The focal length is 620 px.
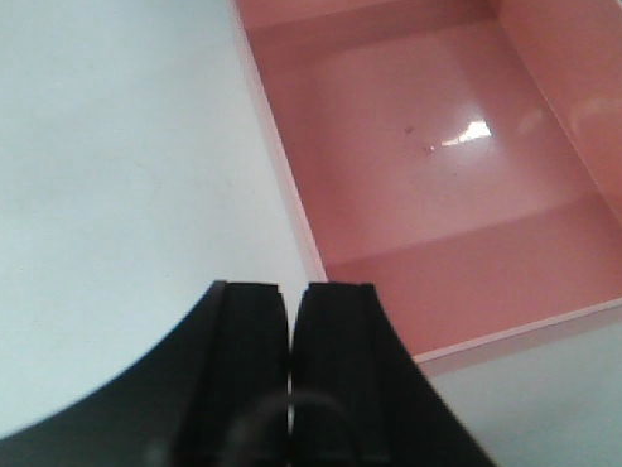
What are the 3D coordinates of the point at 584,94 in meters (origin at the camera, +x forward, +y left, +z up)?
(0.407, -0.176, 0.090)

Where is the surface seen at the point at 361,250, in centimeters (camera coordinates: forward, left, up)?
(39.5, -3.2, -1.1)

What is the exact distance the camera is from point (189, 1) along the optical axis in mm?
481

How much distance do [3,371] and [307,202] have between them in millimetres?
206

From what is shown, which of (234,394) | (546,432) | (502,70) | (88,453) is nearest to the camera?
(88,453)

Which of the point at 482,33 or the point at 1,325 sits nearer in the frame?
the point at 1,325

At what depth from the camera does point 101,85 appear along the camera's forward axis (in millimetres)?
443

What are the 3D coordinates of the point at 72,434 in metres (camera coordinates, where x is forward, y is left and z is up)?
(0.065, 0.025, -0.021)

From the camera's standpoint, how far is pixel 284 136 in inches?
16.88

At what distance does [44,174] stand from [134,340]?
0.134m

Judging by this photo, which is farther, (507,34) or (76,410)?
(507,34)

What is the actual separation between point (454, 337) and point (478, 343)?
75 millimetres

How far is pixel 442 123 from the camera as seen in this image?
0.440 metres

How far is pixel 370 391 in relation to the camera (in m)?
0.085

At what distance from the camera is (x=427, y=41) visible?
0.471m

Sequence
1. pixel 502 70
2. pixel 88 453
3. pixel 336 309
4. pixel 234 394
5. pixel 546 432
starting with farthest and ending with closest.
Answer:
pixel 502 70, pixel 546 432, pixel 336 309, pixel 234 394, pixel 88 453

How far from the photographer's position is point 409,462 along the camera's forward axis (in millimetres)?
71

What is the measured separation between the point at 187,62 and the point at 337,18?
4.80 inches

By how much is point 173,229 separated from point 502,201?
0.703 feet

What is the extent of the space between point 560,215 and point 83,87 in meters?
0.339

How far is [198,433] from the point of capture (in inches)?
2.79

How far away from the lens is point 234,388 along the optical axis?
0.273 feet
